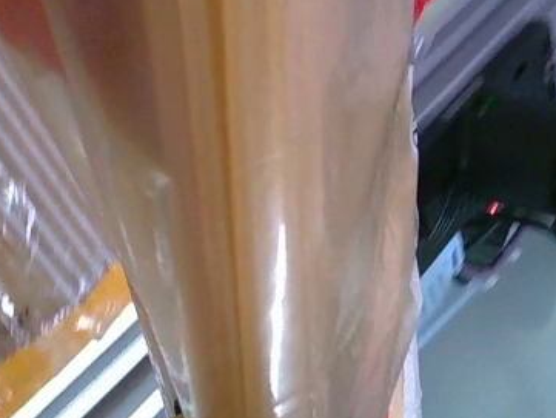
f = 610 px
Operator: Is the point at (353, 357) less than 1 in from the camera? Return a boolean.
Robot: false
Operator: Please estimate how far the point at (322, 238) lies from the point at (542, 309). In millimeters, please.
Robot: about 528 mm
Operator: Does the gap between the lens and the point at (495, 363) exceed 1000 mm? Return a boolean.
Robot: false
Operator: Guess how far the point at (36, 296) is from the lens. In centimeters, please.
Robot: about 17.5 cm
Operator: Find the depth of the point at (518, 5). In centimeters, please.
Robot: about 38.2 cm
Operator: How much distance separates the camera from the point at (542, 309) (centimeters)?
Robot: about 53.0 cm
